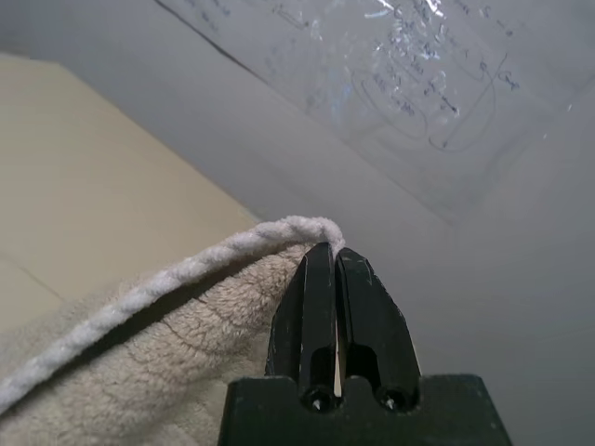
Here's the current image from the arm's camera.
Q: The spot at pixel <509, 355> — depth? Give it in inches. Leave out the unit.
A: 51.3
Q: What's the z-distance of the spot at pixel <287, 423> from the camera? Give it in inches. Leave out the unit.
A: 2.4
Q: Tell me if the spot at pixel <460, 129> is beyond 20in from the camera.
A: yes
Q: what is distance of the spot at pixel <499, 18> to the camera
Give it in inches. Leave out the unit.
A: 40.3
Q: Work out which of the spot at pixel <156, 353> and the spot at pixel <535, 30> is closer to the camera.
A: spot at pixel <156, 353>
